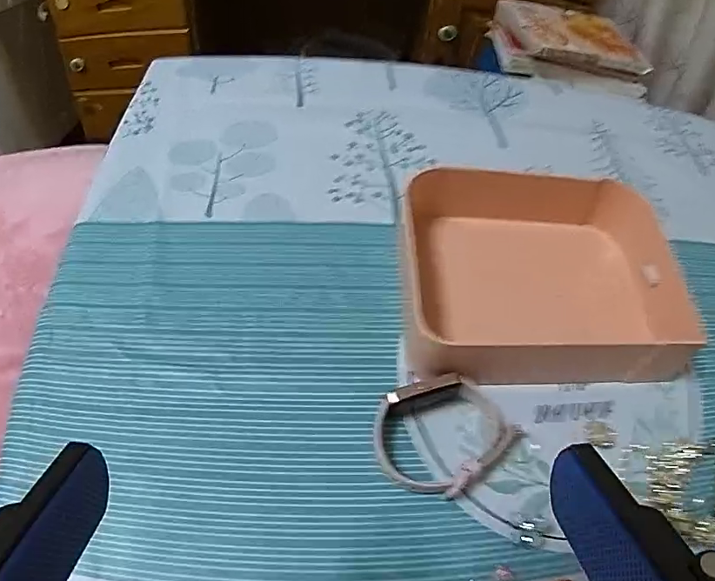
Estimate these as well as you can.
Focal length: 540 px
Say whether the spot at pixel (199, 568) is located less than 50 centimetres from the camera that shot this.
yes
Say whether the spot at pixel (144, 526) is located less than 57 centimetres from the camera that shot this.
yes
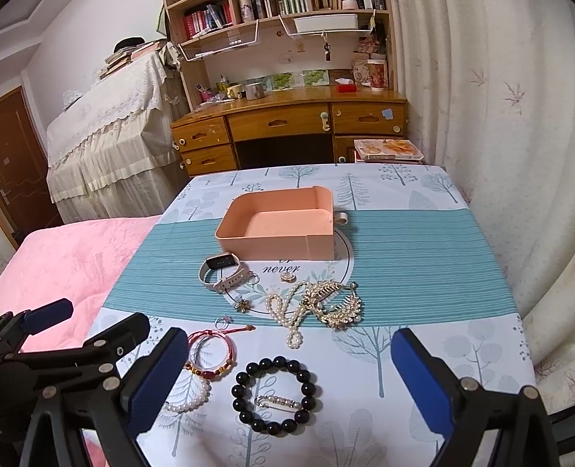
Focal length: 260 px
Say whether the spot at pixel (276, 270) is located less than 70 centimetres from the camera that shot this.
yes
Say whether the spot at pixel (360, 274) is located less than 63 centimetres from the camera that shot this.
yes
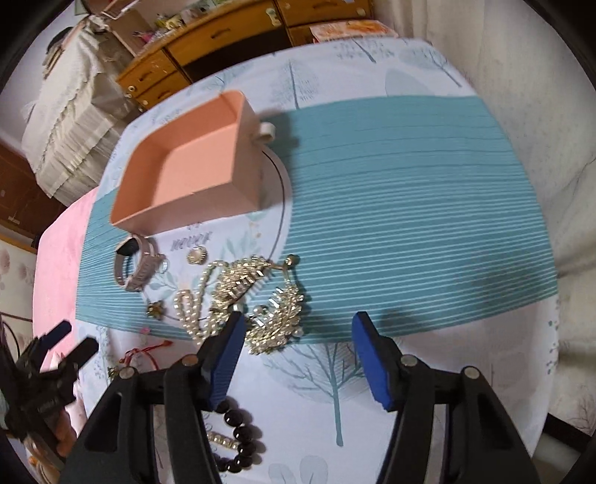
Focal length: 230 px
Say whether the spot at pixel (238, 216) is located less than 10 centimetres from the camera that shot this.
no
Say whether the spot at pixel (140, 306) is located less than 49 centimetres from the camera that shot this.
yes
